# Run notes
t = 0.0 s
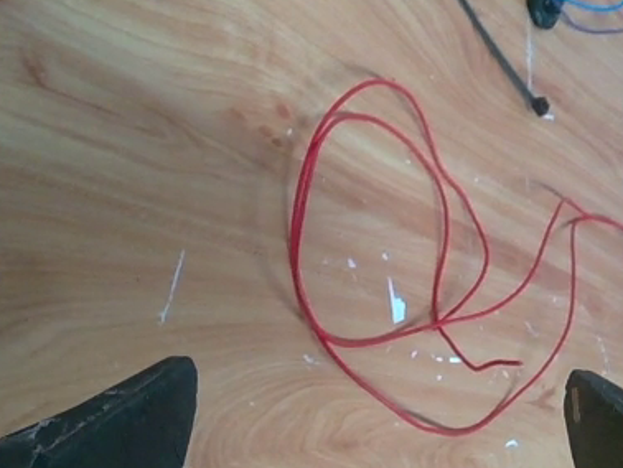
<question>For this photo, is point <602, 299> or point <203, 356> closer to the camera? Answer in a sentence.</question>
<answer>That would be point <203, 356>.</answer>
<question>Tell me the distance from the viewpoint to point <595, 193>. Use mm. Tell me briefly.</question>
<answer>Close to 366 millimeters.</answer>
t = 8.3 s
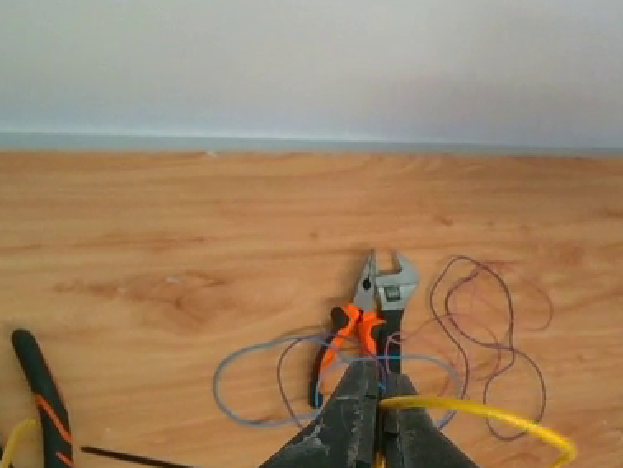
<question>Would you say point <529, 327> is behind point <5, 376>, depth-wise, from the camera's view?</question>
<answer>Yep</answer>
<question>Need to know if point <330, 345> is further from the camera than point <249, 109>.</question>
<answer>Nope</answer>
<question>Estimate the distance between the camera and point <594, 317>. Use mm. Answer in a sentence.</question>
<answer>The camera is 654 millimeters from point <594, 317>.</answer>
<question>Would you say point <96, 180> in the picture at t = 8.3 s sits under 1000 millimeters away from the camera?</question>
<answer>Yep</answer>
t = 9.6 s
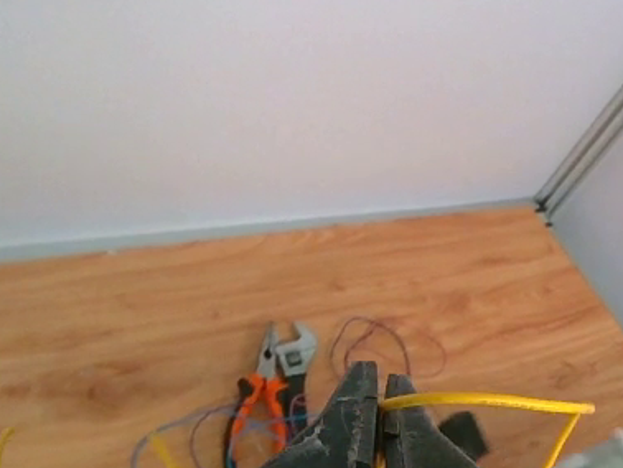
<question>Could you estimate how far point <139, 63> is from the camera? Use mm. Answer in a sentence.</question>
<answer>It's about 554 millimeters away.</answer>
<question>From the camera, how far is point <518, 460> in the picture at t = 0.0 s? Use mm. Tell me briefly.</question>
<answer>288 millimeters.</answer>
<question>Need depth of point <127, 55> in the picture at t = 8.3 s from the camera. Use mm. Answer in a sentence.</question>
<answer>I'd estimate 542 millimeters.</answer>
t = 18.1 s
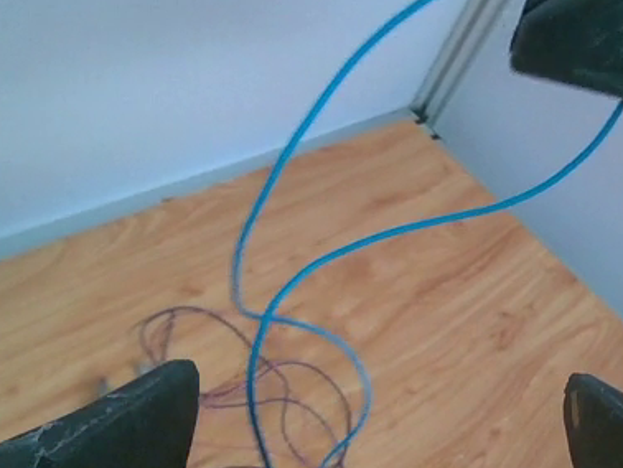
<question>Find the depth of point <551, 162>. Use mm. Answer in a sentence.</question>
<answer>The camera is 775 millimeters from point <551, 162>.</answer>
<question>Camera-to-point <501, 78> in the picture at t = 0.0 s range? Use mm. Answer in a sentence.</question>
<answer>It's roughly 316 millimeters from the lens.</answer>
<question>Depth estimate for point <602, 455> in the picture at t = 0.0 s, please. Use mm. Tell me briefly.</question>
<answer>Estimated at 116 millimeters.</answer>
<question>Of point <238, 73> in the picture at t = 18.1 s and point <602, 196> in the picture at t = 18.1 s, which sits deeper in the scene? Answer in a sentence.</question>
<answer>My answer is point <602, 196> in the picture at t = 18.1 s.</answer>
